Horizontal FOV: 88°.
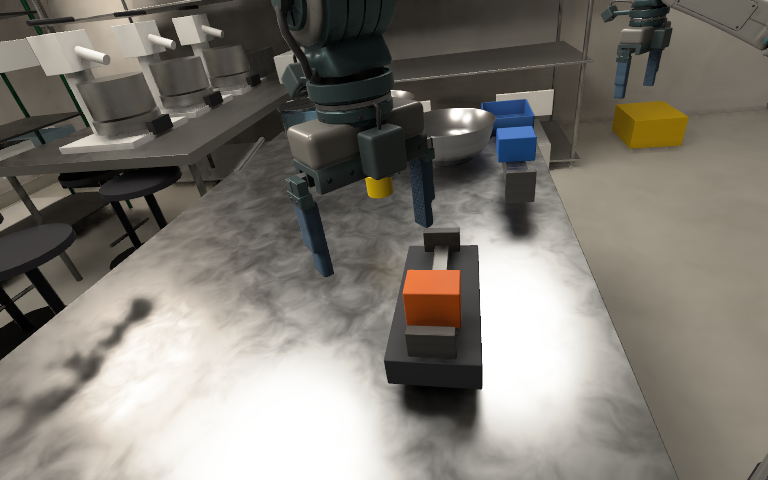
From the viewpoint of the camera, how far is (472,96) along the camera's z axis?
3665 mm

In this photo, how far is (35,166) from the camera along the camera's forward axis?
191.7cm

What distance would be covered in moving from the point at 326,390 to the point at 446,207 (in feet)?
1.777

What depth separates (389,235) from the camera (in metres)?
0.872

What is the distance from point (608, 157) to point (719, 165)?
0.642m

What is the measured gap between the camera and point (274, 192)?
3.809ft

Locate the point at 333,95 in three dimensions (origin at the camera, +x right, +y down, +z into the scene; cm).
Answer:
(-3.7, -10.6, 29.2)

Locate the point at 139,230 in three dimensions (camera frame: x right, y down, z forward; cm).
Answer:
(-178.5, -6.9, 290.2)

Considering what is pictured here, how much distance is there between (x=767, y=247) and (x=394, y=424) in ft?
7.371

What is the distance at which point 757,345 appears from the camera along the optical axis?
1417 mm

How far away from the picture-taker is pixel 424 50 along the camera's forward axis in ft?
11.575

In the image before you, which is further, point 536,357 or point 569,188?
point 569,188

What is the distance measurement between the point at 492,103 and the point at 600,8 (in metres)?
2.507

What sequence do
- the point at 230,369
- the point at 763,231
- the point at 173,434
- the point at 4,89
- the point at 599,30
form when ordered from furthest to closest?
the point at 4,89
the point at 599,30
the point at 763,231
the point at 230,369
the point at 173,434

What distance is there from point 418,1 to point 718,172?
2546mm

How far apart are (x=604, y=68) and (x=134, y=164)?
11.653 ft

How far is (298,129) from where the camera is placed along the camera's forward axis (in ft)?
1.027

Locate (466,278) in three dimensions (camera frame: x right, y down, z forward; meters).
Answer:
(0.126, 0.059, 0.608)

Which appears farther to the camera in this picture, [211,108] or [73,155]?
[211,108]

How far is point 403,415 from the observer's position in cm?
49.8

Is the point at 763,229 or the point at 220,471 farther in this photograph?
the point at 763,229

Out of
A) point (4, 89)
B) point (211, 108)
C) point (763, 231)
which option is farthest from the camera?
point (4, 89)

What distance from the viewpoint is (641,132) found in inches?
114.33
